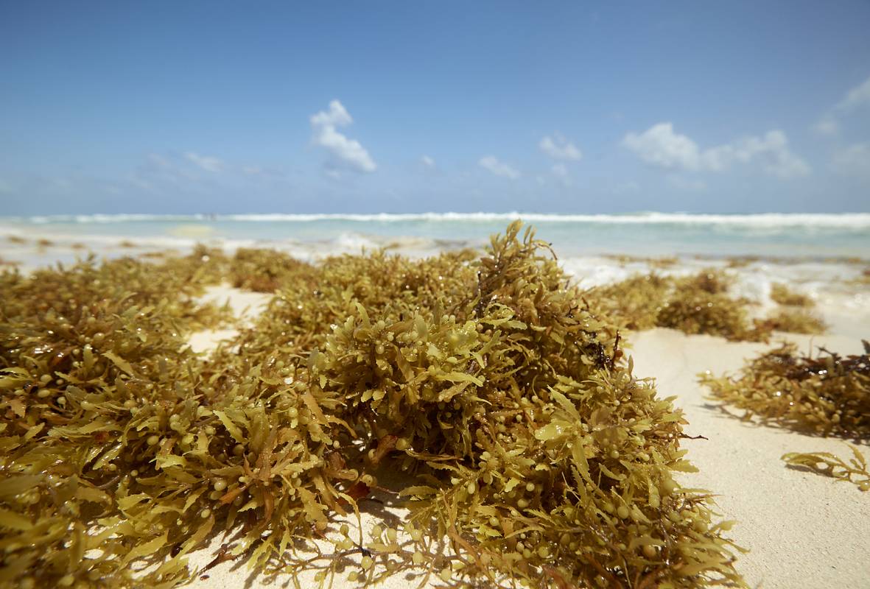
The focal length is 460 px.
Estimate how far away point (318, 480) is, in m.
0.428
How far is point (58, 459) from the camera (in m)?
0.433
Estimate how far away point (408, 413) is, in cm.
45.1
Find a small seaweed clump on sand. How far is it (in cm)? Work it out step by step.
Pixel: (678, 305)
Endpoints: (584, 294), (768, 325)
Apparent span = √((768 - 584)² + (325 - 294)²) = 187 px
True span ≈ 39.0 cm
Depth = focal length × true span / apparent span = 460 × 39.0 / 187 = 95.9 cm
